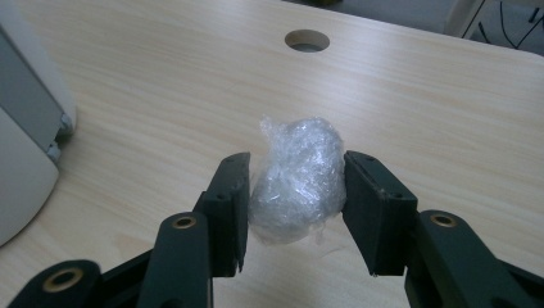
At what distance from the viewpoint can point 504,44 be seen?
4.732 feet

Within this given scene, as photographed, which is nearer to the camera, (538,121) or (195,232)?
(195,232)

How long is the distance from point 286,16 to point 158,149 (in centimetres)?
23.6

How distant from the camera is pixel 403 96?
0.249 meters

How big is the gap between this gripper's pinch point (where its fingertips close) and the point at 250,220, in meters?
0.030

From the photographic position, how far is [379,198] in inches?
2.90

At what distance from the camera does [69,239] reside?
0.163 m

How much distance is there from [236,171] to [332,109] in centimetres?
16.7

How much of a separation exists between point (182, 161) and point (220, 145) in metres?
0.029

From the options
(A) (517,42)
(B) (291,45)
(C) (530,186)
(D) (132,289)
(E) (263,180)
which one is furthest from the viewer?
(A) (517,42)

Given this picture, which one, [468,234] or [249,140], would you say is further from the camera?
[249,140]

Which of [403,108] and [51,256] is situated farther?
[403,108]

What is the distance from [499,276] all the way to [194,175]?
0.561 ft

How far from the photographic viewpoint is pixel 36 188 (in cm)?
16.5

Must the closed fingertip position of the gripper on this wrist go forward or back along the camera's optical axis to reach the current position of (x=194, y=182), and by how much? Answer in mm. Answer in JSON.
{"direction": "forward", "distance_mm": 77}

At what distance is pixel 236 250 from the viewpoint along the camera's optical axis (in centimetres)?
7.7

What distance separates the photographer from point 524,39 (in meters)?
1.484

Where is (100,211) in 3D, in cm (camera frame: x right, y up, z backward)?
(-10.7, -3.6, -17.4)

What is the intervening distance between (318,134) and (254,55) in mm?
207

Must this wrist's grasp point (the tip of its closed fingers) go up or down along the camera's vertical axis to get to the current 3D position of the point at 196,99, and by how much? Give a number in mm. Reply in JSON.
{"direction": "up", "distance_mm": 54}

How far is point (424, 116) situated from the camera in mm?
234

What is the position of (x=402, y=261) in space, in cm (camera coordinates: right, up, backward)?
(3.6, -3.0, -7.6)

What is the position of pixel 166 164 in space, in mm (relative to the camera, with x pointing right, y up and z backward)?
(-75, -8, -198)

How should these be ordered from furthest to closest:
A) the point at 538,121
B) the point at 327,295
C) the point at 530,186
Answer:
1. the point at 538,121
2. the point at 530,186
3. the point at 327,295

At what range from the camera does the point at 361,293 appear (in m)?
0.148

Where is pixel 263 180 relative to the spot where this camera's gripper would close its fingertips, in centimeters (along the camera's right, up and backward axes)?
(-1.1, -0.2, 1.8)

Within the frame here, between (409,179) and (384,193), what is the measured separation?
0.454 feet
